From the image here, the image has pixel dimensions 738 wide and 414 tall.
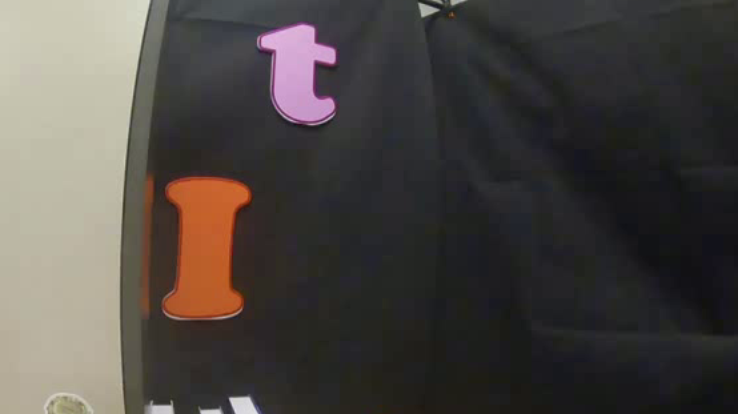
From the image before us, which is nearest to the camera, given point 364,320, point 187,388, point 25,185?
point 25,185

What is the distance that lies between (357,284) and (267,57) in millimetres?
604

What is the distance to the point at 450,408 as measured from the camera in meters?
0.88

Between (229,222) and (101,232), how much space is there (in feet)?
1.71

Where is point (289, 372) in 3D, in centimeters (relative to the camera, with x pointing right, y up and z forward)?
(-15.4, -39.0, 81.3)

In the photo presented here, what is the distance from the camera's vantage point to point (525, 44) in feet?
2.93

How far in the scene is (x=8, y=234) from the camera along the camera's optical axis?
0.24 meters

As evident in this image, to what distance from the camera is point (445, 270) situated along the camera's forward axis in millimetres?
976

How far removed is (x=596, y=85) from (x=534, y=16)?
0.26 meters

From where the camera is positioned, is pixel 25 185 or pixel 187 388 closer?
pixel 25 185

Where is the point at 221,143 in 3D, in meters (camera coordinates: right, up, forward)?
(-0.292, 0.153, 0.817)

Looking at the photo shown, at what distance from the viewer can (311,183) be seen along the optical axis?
2.904 ft

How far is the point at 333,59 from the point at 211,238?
55.4 centimetres

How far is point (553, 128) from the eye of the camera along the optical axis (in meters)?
0.84

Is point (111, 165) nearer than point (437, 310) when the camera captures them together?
Yes

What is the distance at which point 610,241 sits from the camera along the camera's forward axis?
731mm

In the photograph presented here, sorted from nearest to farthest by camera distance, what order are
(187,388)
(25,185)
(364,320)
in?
(25,185)
(187,388)
(364,320)

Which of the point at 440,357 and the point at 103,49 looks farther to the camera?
the point at 440,357

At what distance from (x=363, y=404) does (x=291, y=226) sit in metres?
0.48

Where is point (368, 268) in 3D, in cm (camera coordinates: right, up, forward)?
(0.1, -14.9, 91.1)

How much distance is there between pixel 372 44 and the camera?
3.324 ft

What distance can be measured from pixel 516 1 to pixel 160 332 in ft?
3.89

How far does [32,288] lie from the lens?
243mm
